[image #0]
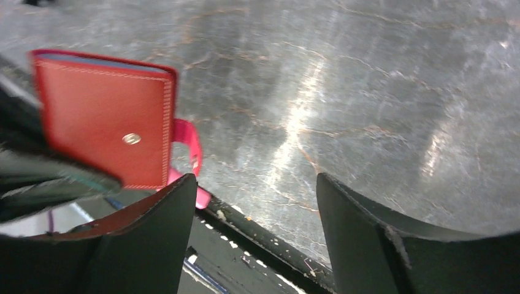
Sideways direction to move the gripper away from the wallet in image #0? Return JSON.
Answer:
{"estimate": "right"}
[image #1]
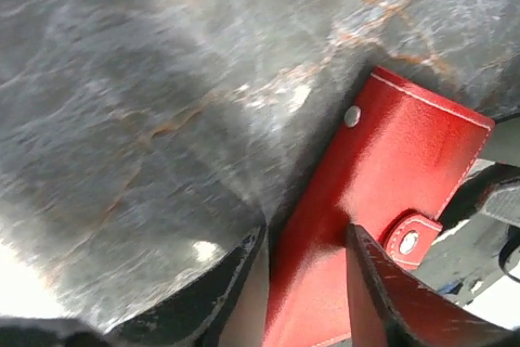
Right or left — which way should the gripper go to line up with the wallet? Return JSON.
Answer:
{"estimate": "right"}
